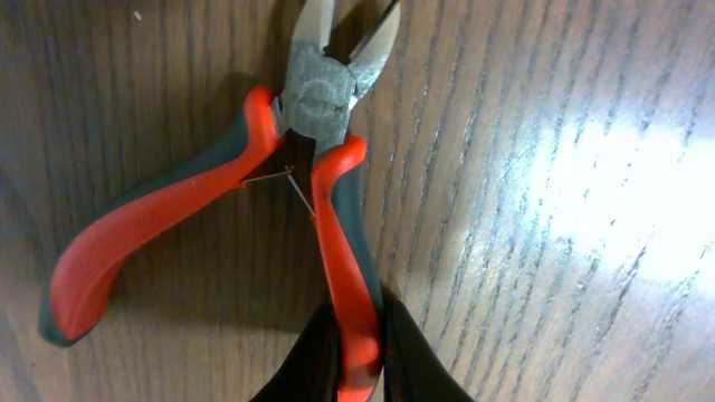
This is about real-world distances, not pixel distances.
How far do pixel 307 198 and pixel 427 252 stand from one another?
0.104 ft

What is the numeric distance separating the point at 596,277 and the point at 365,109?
0.070m

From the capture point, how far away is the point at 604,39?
6.9 centimetres

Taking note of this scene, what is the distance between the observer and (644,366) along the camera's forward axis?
98mm

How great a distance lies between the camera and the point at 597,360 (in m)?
0.098

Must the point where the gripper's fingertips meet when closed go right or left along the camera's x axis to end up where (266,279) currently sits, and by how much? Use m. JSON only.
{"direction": "left", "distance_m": 0.022}

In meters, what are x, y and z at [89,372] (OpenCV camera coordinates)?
(-0.080, 0.052, 0.108)

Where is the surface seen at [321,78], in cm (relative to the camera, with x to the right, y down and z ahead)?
(-0.7, -2.4, 7.1)

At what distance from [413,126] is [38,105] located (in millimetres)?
83

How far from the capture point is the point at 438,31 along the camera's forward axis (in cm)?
7.0

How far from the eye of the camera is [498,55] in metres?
0.071

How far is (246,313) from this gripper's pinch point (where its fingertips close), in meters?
0.029

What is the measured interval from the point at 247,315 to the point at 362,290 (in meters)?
0.035

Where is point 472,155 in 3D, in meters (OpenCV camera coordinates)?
(0.026, -0.010, 0.079)

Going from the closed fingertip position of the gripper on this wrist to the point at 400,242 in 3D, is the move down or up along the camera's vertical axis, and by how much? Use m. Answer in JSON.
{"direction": "up", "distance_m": 0.024}

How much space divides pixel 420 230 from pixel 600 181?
0.041m

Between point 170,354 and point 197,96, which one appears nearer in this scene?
point 197,96

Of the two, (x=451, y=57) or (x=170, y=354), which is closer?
(x=451, y=57)

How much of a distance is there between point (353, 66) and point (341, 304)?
5.2 centimetres

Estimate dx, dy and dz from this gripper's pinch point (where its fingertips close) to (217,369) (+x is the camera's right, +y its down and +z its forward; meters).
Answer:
(-0.040, 0.015, 0.011)

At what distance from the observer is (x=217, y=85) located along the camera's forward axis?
0.250 ft

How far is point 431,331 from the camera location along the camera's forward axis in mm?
97

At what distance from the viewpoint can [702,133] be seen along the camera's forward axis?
0.075m

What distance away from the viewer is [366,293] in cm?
8.5
